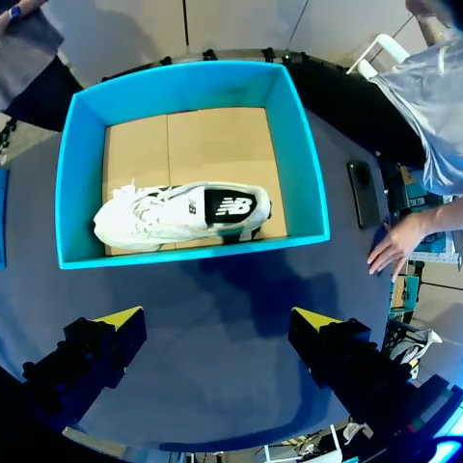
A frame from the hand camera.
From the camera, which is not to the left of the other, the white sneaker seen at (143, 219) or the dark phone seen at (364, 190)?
The dark phone
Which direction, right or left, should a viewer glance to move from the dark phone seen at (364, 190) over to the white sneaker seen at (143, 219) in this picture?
Left
